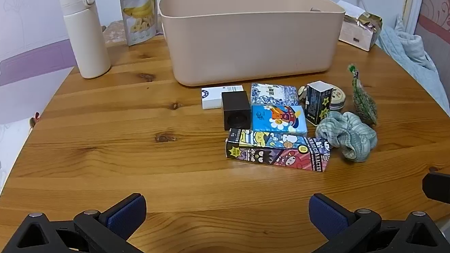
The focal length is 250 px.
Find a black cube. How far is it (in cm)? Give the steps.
Pixel: (235, 110)
Opposite edges: (223, 111), (250, 109)
Span in the image = sqrt((250 - 223)^2 + (111 - 109)^2) = 27 px
Physical span ≈ 3.2 cm
Distance = focal length * physical span / span in the image = 250 * 3.2 / 27 = 29.6 cm
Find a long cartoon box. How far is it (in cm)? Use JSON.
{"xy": [278, 149], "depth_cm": 26.0}
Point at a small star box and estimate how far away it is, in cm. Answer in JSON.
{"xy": [318, 102], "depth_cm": 29.5}
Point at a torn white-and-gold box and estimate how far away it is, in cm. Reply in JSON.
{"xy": [361, 29], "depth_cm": 48.4}
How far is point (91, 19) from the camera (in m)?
0.363
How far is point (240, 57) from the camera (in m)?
0.355
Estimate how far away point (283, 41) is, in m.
0.347
